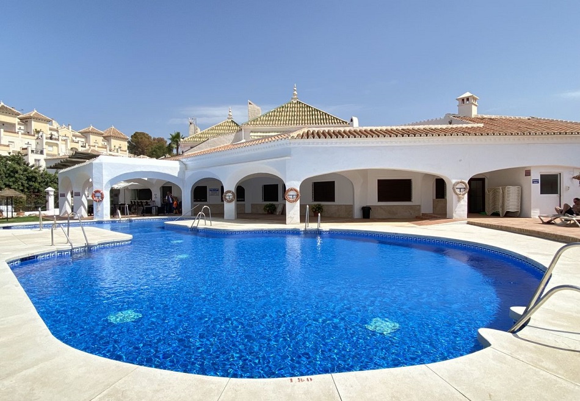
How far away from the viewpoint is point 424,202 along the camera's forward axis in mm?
20812

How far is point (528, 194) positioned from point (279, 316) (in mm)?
16949

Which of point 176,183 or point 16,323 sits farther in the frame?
point 176,183

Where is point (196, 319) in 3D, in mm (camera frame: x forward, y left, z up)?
(5598, 1587, -2029)

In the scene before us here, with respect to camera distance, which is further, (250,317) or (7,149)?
(7,149)

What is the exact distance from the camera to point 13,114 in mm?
57250

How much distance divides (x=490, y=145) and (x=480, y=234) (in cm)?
634

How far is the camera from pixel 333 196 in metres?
22.7

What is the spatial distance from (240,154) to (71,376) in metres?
17.7

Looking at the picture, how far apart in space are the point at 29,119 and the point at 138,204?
1848 inches

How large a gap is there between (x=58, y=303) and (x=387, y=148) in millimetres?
15180

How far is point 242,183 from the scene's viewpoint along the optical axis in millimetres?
26875

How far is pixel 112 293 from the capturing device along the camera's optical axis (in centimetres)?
699

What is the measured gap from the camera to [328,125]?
25.8 meters

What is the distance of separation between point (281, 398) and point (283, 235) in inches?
493

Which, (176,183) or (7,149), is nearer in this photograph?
(176,183)

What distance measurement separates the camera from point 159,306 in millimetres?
6207

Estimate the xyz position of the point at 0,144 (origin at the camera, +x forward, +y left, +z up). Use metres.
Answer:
(48.28, 42.51, 8.17)

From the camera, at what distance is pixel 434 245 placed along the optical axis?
39.8ft

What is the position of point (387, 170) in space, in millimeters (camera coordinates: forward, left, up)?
(20719, -6144, 1888)

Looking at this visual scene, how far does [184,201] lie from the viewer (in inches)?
975

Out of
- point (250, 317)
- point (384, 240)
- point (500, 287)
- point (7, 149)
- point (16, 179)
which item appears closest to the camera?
point (250, 317)

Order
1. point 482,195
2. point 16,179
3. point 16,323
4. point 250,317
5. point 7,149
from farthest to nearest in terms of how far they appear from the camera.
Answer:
point 7,149, point 16,179, point 482,195, point 250,317, point 16,323
